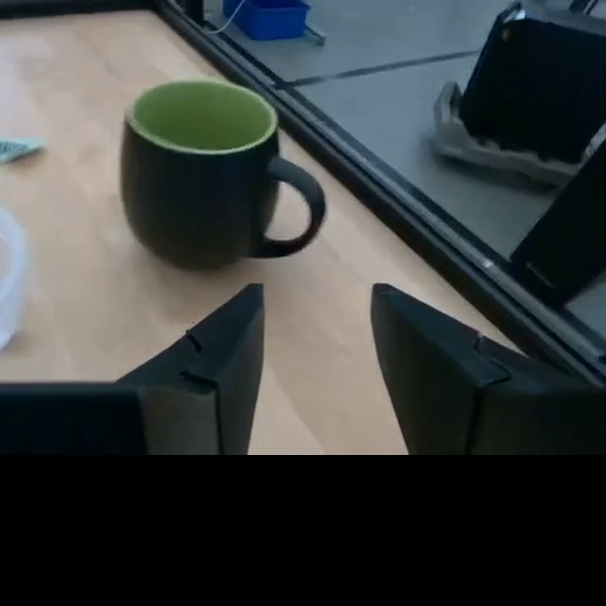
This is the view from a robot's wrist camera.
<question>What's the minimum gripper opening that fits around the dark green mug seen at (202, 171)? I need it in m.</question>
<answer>0.10 m</answer>
